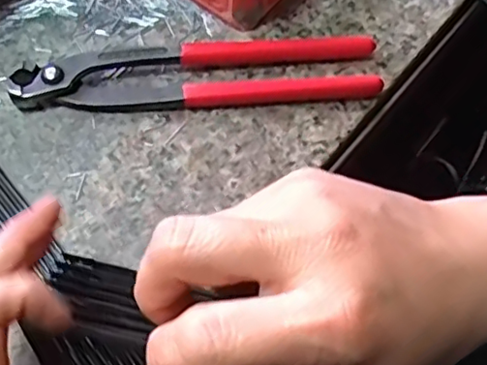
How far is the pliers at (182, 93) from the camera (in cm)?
32.6
